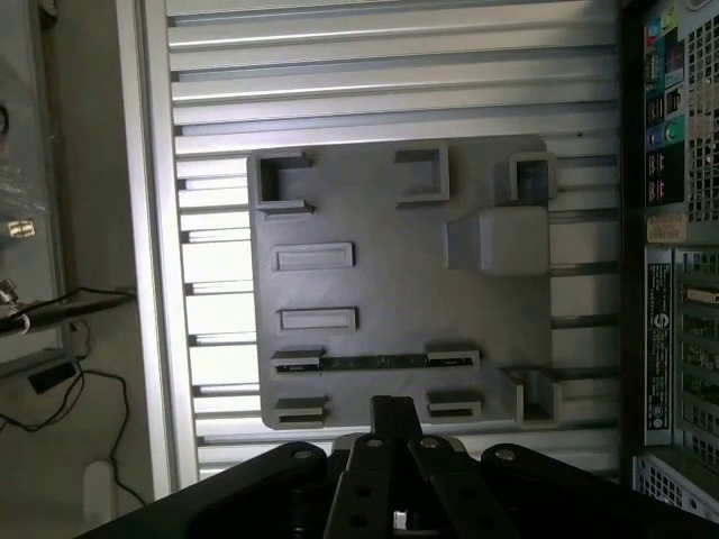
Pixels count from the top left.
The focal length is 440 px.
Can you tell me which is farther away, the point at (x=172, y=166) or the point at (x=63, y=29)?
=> point at (x=63, y=29)
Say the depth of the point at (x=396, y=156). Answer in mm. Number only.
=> 302
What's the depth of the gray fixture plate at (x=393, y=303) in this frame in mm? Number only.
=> 324
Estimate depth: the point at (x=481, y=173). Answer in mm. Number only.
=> 319
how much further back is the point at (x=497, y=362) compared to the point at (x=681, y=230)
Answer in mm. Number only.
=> 56
